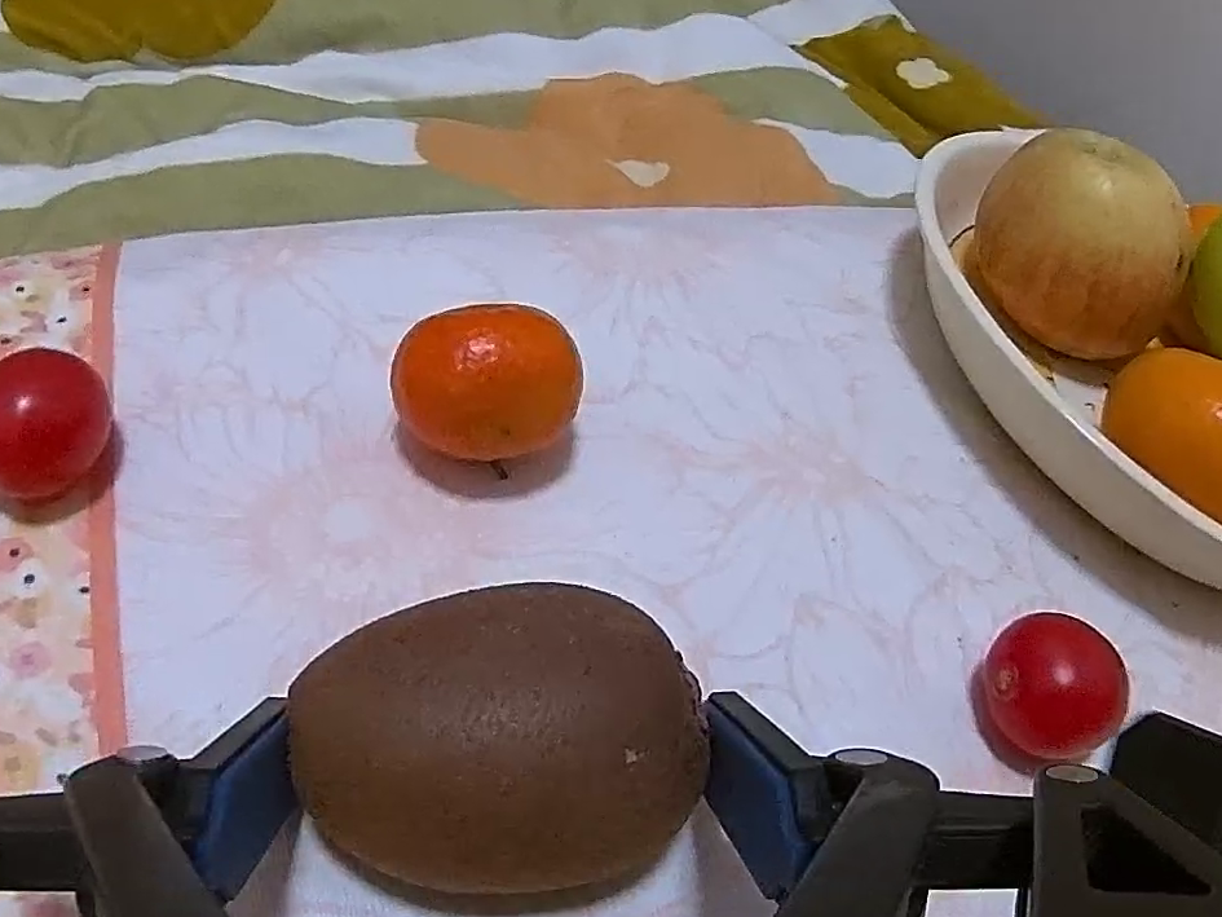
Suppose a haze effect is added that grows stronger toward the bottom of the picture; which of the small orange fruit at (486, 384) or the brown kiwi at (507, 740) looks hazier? The brown kiwi
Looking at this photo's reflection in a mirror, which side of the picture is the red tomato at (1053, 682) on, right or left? Left
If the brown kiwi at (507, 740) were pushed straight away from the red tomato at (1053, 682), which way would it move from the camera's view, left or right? Left
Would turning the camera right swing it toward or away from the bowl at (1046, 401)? Toward
